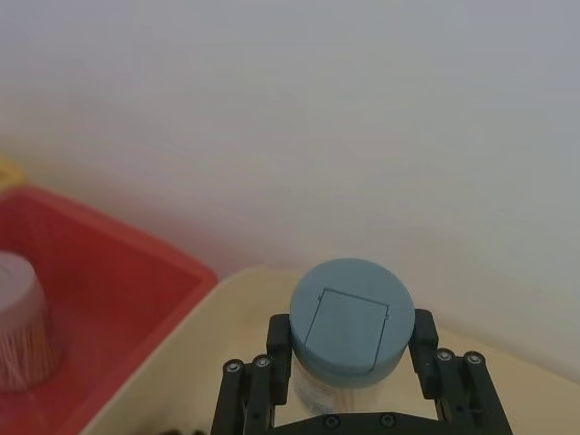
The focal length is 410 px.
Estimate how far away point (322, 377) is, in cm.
15.7
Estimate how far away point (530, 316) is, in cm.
25.5
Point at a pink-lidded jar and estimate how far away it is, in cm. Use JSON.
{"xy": [30, 355], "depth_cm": 24.5}
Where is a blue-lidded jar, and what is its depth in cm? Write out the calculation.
Pixel: (352, 308)
Endpoints: (349, 259), (356, 401)
Apparent size = sqrt((356 - 349)^2 + (401 - 259)^2) = 142 px
Physical size: about 5.7 cm
Depth = focal length * physical size / apparent size = 410 * 5.7 / 142 = 16.5 cm
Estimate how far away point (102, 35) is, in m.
0.249
